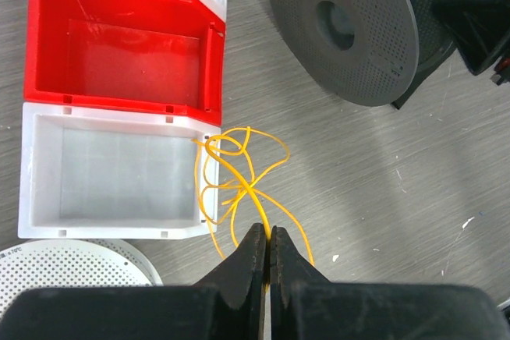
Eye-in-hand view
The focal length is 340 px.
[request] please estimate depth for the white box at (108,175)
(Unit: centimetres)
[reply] 38 cm
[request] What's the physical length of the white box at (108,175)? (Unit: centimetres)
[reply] 17 cm
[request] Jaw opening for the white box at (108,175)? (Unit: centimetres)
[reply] 12 cm
